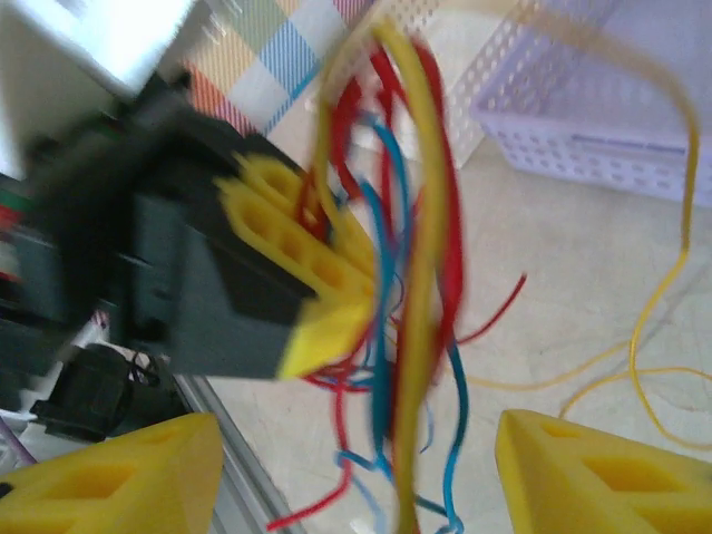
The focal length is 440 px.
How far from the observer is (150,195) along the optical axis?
0.333 feet

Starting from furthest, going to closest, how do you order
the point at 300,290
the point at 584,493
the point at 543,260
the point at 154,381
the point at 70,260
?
the point at 154,381 > the point at 543,260 > the point at 300,290 > the point at 70,260 > the point at 584,493

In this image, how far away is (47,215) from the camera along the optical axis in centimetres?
8.4

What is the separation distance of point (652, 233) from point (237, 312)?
1.030ft

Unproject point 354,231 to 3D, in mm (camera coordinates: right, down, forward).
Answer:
(0, -12, 142)

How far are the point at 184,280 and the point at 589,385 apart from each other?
27.5cm

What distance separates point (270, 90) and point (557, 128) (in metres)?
0.590

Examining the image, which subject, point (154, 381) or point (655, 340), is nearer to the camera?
point (655, 340)

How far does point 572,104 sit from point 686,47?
0.091 m

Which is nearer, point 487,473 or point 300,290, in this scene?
point 300,290

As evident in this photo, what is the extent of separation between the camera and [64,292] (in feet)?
0.292

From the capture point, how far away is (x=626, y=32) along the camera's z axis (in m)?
0.409

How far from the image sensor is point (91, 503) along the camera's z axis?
5.9 centimetres

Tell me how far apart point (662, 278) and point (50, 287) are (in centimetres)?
33.8

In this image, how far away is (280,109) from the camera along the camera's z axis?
79.2cm

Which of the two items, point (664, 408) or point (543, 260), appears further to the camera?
point (543, 260)

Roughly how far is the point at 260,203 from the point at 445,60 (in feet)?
1.669

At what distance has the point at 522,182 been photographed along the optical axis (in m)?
0.395

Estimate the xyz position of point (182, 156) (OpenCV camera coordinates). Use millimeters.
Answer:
(-48, -31, 120)

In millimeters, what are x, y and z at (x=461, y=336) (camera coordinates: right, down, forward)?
(85, 56, 354)

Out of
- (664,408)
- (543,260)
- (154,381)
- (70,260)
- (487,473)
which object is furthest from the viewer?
(154,381)

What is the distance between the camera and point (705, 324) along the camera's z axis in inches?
10.54

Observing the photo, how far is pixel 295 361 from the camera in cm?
12.3
